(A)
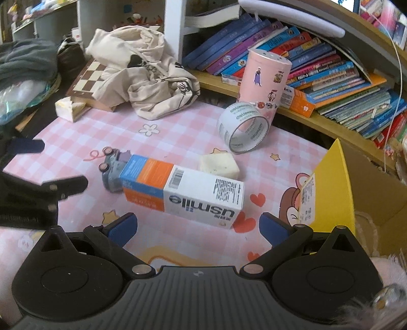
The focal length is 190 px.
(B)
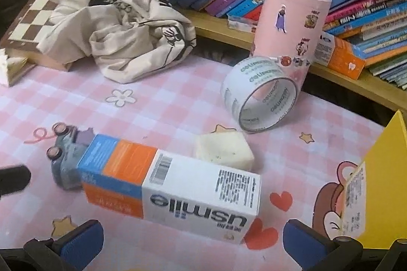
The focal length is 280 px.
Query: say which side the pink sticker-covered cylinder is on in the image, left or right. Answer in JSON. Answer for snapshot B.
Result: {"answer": "right"}
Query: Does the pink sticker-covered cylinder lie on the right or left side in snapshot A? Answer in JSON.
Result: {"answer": "right"}
